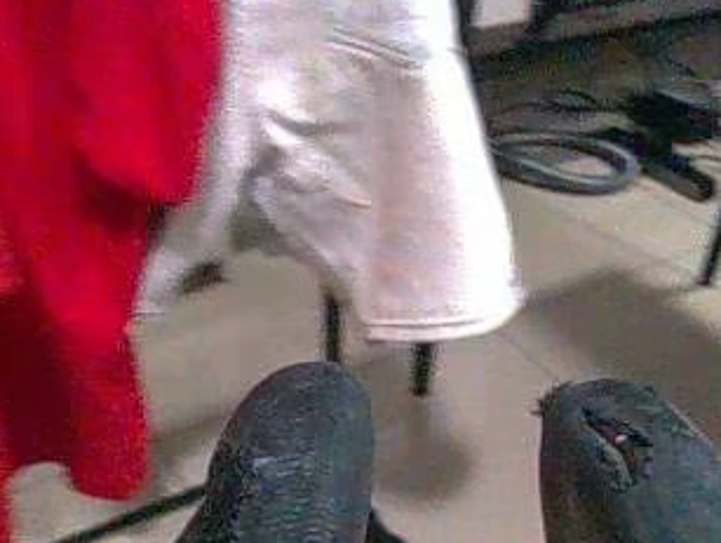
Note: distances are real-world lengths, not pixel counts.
> Determine the distance from the point at column 402, row 172 to the point at column 135, row 144. A rough figure will do. Reply in plain English.
~20 centimeters
> How far into the scene is the point at column 386, row 128, counting from the camera? A rough figure will do. Reply in plain English.
I'd estimate 75 centimeters.
> What is the depth value of the point at column 402, row 172? A rough figure will do. Reply in plain English.
Roughly 75 centimeters from the viewpoint.
> From this vantage point, how far off is the point at column 111, row 269? A rough figure will do. Reply in plain English.
It's about 82 centimeters away.
